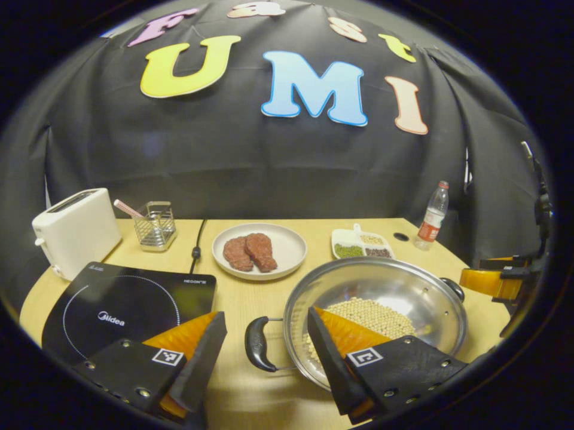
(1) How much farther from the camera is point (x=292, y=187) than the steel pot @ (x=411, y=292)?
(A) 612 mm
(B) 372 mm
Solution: (B)
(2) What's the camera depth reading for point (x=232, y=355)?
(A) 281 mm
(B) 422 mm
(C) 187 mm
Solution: (C)
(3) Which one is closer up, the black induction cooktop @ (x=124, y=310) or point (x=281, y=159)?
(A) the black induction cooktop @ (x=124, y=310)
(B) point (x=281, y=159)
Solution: (A)
